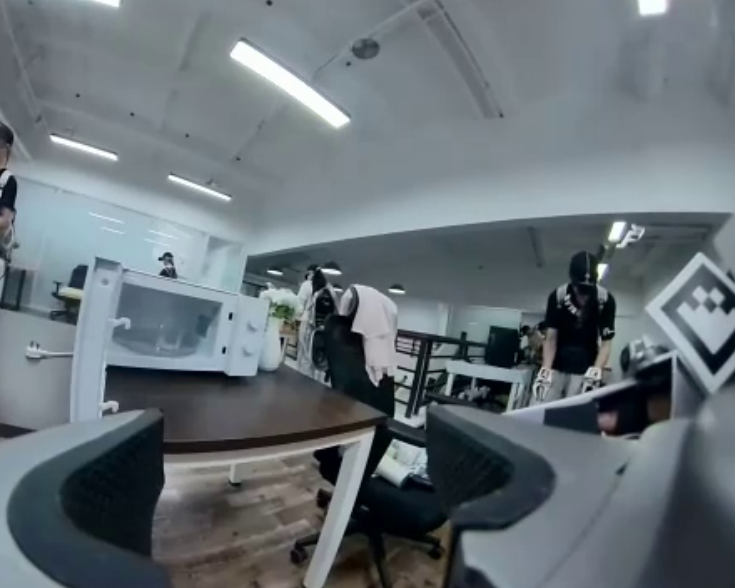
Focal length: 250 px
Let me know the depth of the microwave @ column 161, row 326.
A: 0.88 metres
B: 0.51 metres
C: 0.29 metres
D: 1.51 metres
B
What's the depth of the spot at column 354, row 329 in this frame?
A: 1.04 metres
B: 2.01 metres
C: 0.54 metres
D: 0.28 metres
A
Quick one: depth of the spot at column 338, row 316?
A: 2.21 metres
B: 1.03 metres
B
